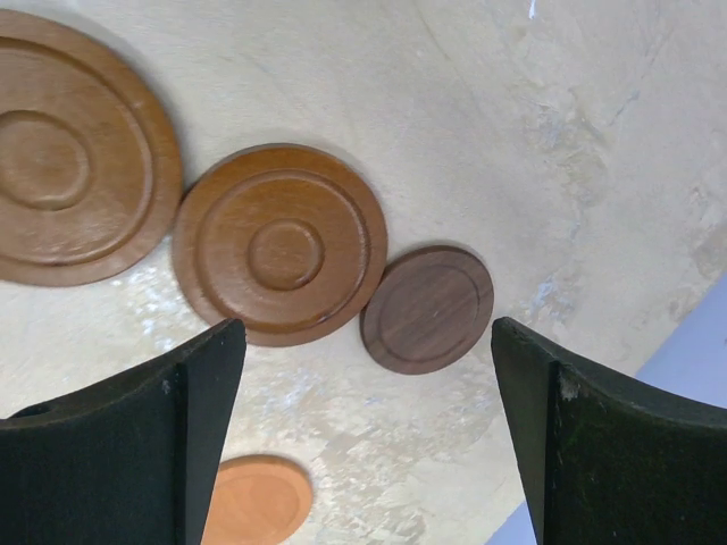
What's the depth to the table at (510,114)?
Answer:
24.6 centimeters
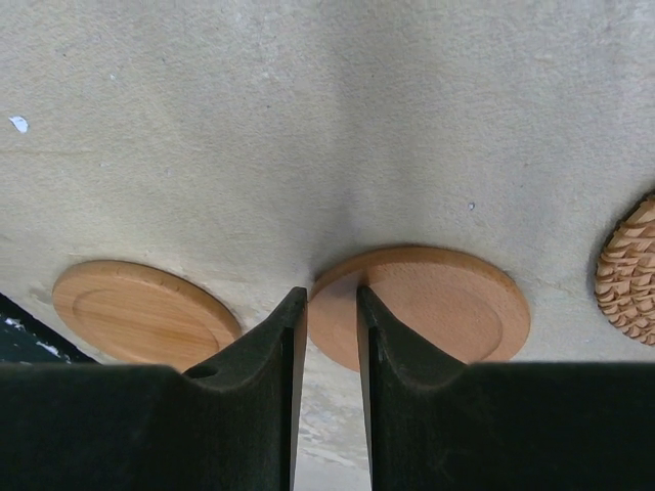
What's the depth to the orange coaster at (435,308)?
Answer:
15.1 centimeters
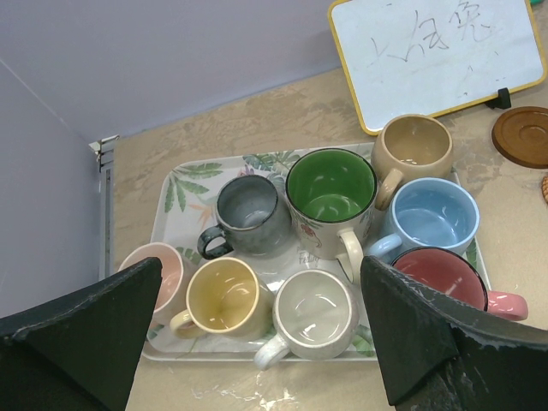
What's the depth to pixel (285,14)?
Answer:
54.4 centimeters
